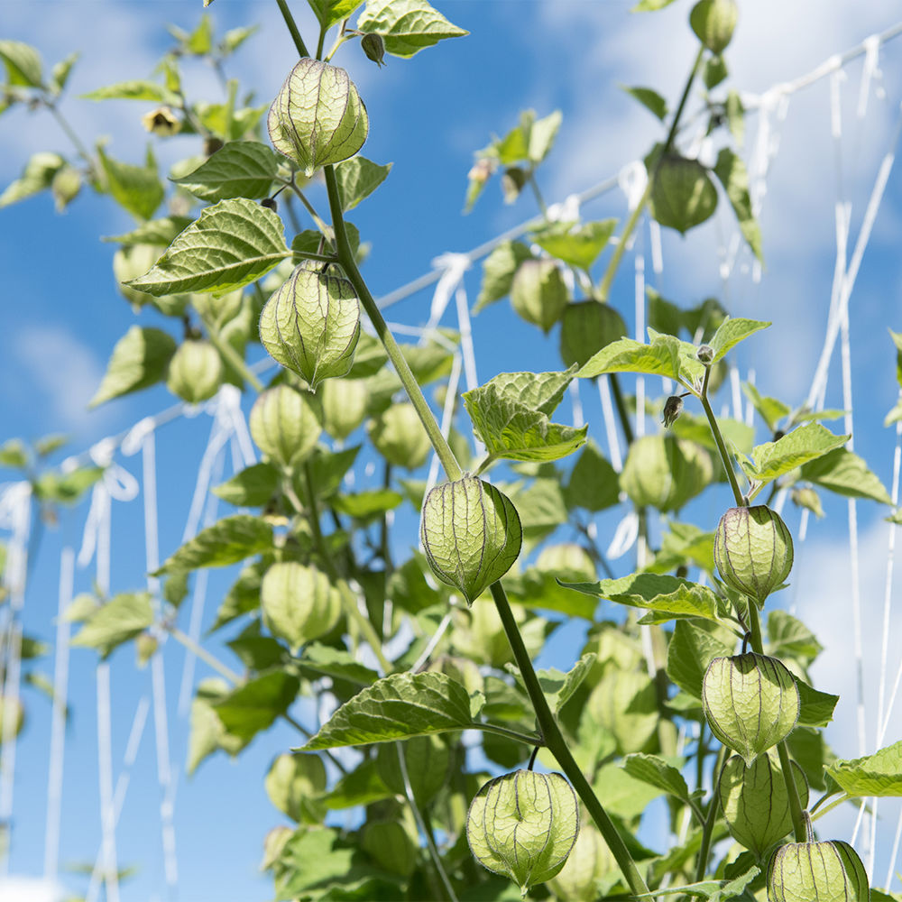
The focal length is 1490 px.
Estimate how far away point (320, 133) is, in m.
0.512
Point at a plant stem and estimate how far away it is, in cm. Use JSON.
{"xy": [387, 334], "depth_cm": 53.7}
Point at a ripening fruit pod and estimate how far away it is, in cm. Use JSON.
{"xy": [470, 534], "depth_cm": 51.2}
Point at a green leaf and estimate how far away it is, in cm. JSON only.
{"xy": [397, 711], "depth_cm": 54.3}
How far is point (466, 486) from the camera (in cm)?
51.8
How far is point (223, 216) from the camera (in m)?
0.527
